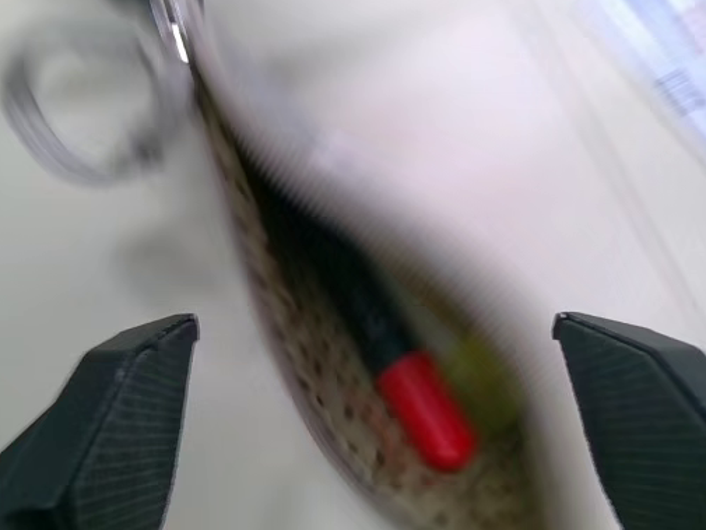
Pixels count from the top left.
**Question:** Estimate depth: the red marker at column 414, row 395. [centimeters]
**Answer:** I'd estimate 20.2 cm.

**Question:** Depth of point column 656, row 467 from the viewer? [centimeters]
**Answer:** Estimated at 7.2 cm.

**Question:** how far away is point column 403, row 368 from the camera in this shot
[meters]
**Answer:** Approximately 0.204 m.

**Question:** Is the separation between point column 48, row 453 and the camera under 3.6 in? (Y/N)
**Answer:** Y

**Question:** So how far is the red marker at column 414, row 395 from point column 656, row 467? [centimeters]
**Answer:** About 13.3 cm.

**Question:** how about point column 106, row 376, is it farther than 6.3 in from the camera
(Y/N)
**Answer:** N

